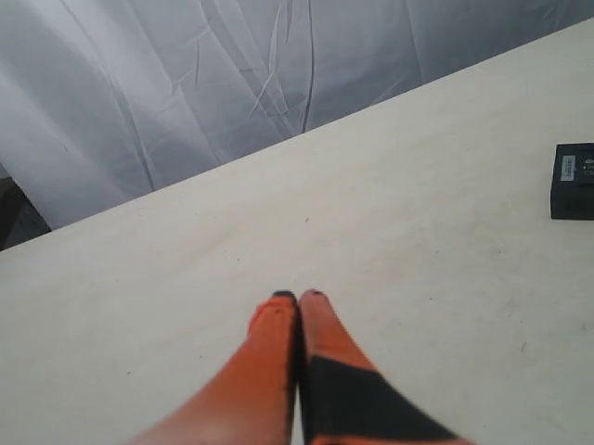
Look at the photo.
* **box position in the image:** (574, 181)
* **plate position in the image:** Plate not visible
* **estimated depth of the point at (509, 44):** 84.6 cm
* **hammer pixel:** No hammer visible
